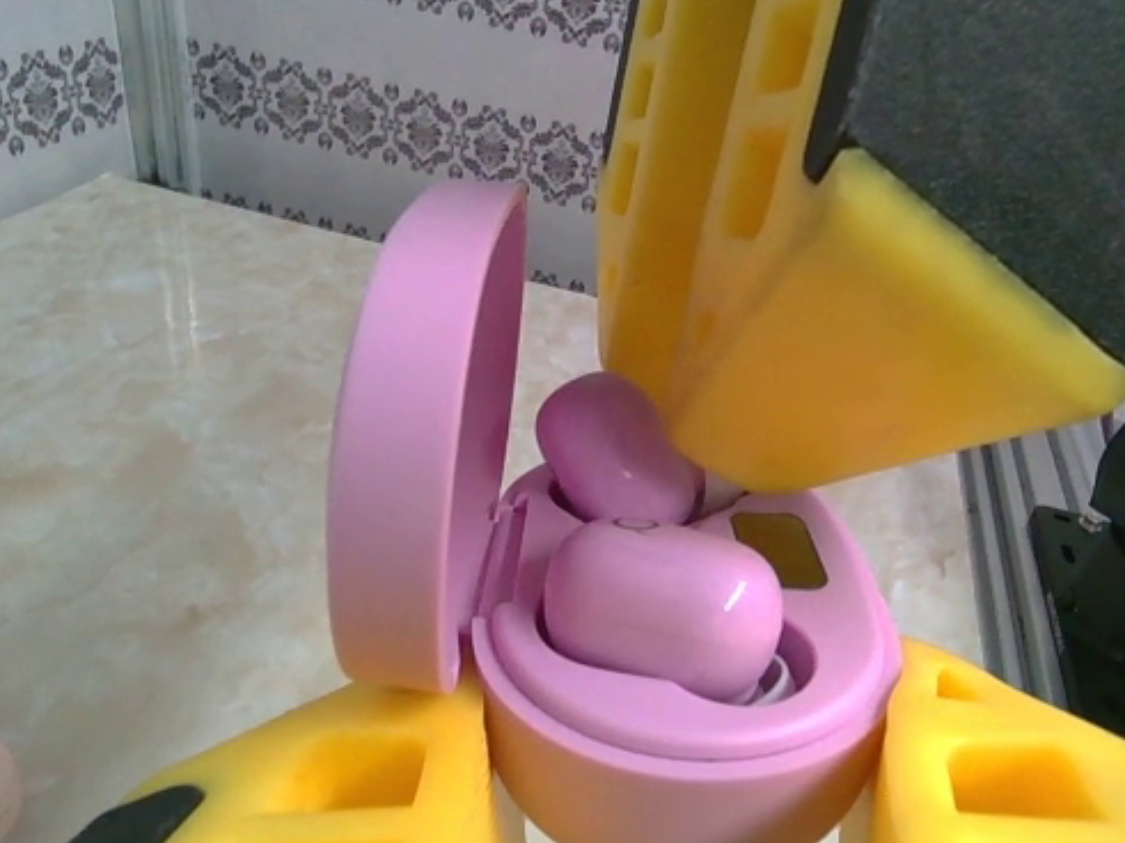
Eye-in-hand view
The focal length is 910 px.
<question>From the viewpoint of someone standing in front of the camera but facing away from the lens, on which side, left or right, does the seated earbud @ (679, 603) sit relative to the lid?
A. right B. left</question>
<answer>A</answer>
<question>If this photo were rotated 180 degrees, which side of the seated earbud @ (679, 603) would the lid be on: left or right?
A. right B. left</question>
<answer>A</answer>
